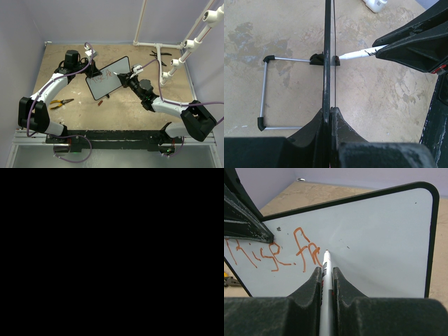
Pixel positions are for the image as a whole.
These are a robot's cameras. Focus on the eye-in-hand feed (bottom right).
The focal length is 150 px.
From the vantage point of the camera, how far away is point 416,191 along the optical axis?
15.6 centimetres

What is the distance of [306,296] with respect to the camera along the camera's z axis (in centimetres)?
8.9

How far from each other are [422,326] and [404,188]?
0.16m

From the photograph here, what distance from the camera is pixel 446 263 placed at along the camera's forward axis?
322mm

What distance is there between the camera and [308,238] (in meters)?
0.20

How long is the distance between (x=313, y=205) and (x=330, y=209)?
0.02 metres

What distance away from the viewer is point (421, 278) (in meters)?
0.21

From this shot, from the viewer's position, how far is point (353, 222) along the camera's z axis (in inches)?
7.04

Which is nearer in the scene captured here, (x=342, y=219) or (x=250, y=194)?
(x=342, y=219)

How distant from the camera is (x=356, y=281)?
223 mm

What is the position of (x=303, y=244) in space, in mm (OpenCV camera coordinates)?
(-44, -10, 203)

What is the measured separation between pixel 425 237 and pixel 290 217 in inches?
6.39

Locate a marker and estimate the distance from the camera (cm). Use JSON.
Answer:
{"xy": [326, 257], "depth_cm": 17.3}

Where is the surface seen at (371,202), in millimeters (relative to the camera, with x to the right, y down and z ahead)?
(38, -53, 165)

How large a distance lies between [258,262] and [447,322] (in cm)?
24.3

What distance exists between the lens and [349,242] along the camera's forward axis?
192 mm

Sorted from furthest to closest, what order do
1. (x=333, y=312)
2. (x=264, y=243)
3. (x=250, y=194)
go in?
1. (x=250, y=194)
2. (x=264, y=243)
3. (x=333, y=312)

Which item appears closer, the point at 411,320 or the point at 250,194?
the point at 411,320
